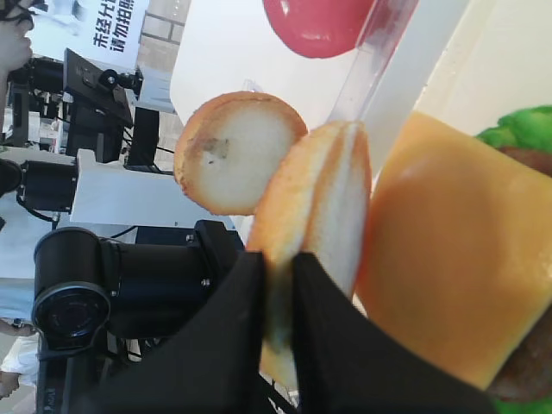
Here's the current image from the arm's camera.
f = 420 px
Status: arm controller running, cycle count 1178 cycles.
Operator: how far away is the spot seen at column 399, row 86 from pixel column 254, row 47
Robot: Close to 22.9 centimeters.
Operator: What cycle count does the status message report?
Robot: The status message reports 1178 cycles.
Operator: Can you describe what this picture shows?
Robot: A close, tilted view shows bread pieces at a dark gripper, with a square yellow-orange slice, green leafy pieces and a red round item nearby, and black robotic equipment and a sign with Chinese writing in the background.
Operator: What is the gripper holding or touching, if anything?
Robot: The dark gripper fingers are at a piece of bread that looks like a bun half.
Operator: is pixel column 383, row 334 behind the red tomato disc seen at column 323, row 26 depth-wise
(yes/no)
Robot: No.
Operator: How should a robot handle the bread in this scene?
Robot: It should grip the bread gently by its sides so that it isn't squashed or torn.
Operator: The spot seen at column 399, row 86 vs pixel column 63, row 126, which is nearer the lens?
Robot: I'd say the spot seen at column 399, row 86.
